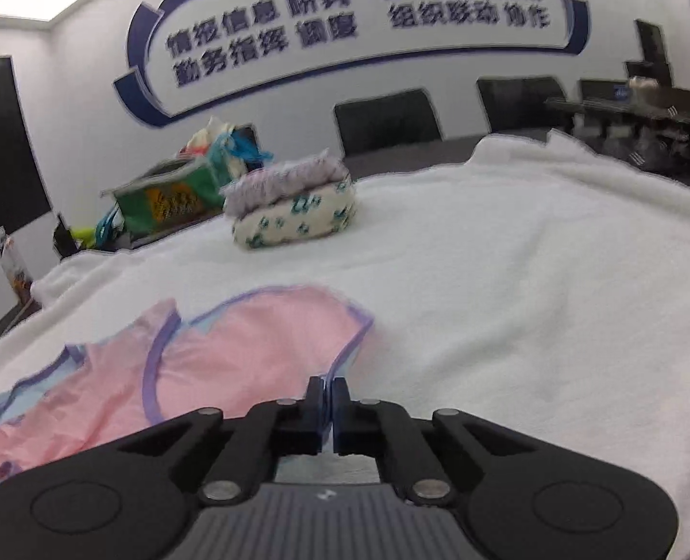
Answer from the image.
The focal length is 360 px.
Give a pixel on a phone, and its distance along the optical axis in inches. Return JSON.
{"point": null, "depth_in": null}
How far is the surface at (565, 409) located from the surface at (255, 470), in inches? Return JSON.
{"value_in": 6.8}
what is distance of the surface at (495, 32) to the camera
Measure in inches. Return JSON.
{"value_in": 82.2}
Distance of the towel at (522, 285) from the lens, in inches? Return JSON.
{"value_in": 10.5}
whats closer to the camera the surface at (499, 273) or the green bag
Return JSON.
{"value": "surface at (499, 273)"}
